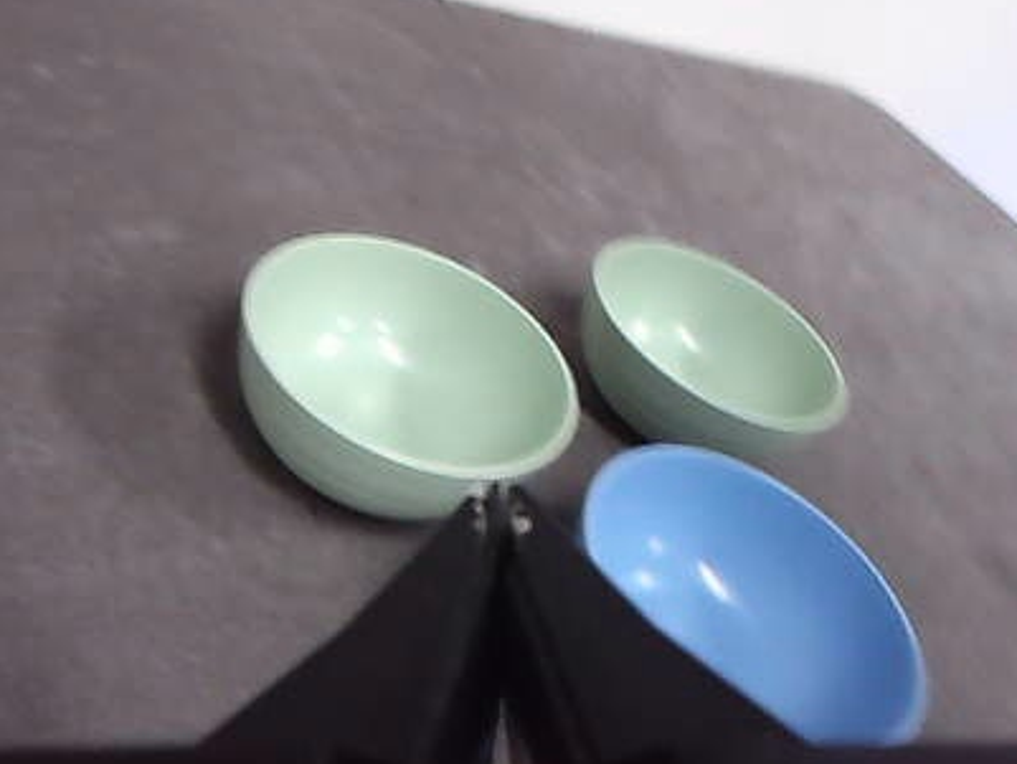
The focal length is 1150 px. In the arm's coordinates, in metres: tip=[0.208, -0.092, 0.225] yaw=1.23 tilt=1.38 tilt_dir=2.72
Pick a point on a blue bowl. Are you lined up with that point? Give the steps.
Blue bowl: pixel (754, 592)
Going straight down, the gripper lands: below the image
Error right in the image ~ 0.198 m
Error up in the image ~ 0.238 m
Image right, in the arm's axes = (cos(yaw), sin(yaw)) = (cos(1.23), sin(1.23)) = (0.334, 0.942)
Image up, in the arm's axes = (-sin(yaw), cos(yaw)) = (-0.942, 0.334)
Move = error right * image right + error up * image up = 0.198 * (0.334, 0.942) + 0.238 * (-0.942, 0.334) = (-0.158, 0.266) m
New position = tip + move = (0.208, -0.092) + (-0.158, 0.266) = (0.050, 0.174) m
Distance to move = sqrt((-0.158)**2 + 0.266**2) = 0.309 m
Lined up (within 0.02 m)? 0.309 >= 0.02, so no
